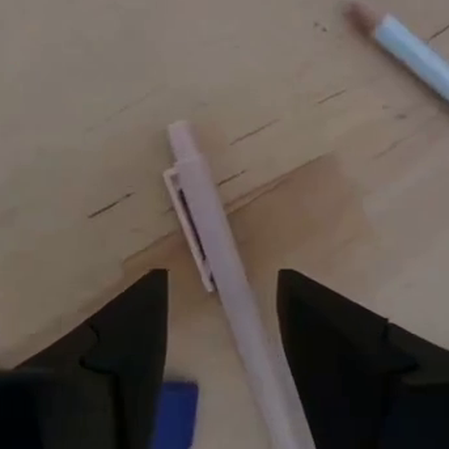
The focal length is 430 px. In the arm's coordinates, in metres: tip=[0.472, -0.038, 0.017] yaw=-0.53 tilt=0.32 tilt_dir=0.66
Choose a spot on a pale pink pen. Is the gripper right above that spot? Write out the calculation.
Pale pink pen: pixel (227, 282)
Where the gripper would land: (214, 274)
Gap right in the picture ≈ 0.004 m
Gap up in the picture ≈ -0.002 m
Picture right, in the arm's axes = (cos(yaw), sin(yaw)) = (cos(-0.53), sin(-0.53)) = (0.863, -0.506)
Picture up, in the arm's axes = (-sin(yaw), cos(yaw)) = (0.506, 0.863)
Move = gap right × picture right + gap up × picture up = 0.004 × (0.863, -0.506) + (-0.002) × (0.506, 0.863) = (0.002, -0.004) m
New position = tip + move = (0.472, -0.038) + (0.002, -0.004) = (0.474, -0.042) m
Distance to move = √(0.002² + (-0.004)²) = 0.004 m
Lined up (within 0.02 m)? 0.004 < 0.02, so yes
